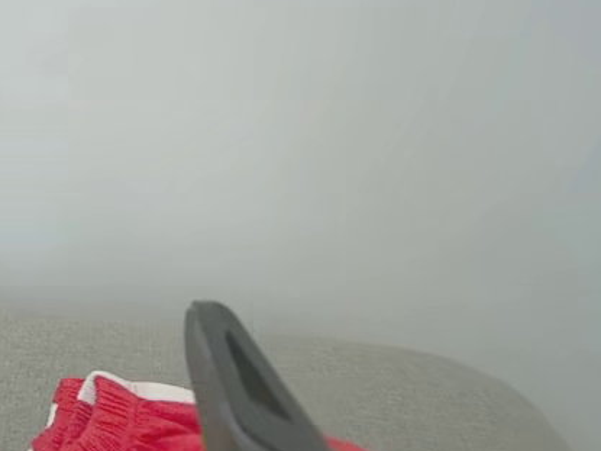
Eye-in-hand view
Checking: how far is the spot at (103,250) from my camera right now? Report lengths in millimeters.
528 millimeters
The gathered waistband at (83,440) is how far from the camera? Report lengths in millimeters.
222 millimeters
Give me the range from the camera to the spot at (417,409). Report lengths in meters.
0.438 meters
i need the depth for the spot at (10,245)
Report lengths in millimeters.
512 millimeters
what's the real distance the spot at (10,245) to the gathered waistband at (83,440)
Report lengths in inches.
13.0 inches
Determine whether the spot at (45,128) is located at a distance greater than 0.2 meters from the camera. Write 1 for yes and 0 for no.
1
